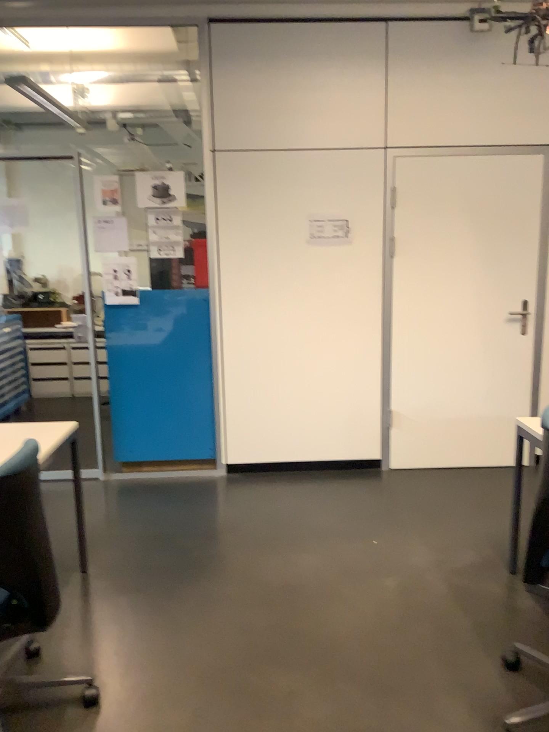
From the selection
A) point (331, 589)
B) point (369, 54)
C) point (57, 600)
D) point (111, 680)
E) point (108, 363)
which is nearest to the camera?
point (57, 600)

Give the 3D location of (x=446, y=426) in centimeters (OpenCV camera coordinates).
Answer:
(116, 42, 412)

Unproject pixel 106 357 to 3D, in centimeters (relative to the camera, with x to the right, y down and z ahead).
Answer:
(-111, -4, 399)

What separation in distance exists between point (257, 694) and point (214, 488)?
1.85 m

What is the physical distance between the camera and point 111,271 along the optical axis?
12.7 ft

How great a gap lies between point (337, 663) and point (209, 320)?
2.35m

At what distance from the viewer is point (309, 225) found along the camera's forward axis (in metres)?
3.84

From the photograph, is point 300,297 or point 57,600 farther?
point 300,297

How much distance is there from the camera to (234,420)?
405 centimetres

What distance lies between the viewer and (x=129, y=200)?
149 inches

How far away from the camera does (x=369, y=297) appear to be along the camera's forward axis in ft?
12.9

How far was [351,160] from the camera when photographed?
12.4 ft

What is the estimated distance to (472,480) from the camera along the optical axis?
3906mm

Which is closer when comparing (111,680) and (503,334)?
(111,680)

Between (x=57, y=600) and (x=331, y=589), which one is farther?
(x=331, y=589)

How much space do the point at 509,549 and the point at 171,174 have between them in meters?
2.85

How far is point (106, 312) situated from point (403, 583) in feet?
8.01

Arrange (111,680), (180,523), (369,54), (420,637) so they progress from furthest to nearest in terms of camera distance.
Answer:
(369,54), (180,523), (420,637), (111,680)

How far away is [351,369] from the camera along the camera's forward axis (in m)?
4.02

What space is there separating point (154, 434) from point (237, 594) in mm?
1666

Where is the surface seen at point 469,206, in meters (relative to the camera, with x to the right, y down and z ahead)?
(1.22, -1.00, 3.85)

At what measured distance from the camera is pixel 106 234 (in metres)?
3.80

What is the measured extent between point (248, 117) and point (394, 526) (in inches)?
99.9
